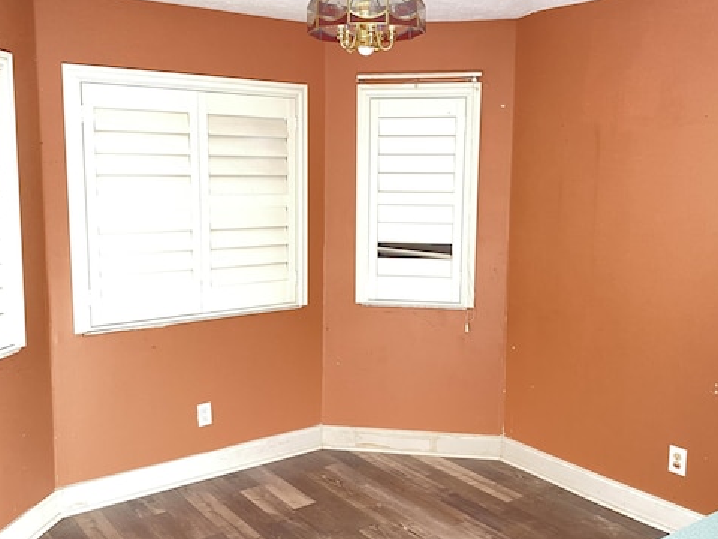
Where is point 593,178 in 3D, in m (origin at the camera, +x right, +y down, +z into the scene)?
(1.12, -0.43, 3.27)

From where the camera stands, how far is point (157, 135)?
3211 millimetres

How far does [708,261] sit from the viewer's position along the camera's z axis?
284 cm

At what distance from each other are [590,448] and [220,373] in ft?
6.23

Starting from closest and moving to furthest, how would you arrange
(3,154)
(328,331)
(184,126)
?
(3,154)
(184,126)
(328,331)

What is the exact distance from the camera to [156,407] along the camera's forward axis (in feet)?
11.1

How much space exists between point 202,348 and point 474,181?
1.68 metres

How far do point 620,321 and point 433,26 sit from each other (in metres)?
1.78

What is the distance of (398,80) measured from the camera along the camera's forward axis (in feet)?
12.1

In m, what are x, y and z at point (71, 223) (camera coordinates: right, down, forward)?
(-1.29, -0.20, 3.06)

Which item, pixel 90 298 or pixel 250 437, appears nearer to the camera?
pixel 90 298

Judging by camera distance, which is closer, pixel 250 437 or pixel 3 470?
pixel 3 470

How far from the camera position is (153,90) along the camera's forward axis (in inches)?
125

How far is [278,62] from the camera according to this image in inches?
140

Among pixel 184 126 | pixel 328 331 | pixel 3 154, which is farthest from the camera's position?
pixel 328 331

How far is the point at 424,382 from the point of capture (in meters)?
3.87

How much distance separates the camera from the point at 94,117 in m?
3.06

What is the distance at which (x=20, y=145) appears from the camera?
282 centimetres

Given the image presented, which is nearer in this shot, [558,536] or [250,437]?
[558,536]

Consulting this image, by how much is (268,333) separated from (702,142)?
228 cm

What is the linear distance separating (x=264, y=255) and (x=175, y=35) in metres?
1.17

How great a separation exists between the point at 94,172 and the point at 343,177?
1317 millimetres

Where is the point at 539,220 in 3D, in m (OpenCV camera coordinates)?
(0.93, -0.25, 3.53)
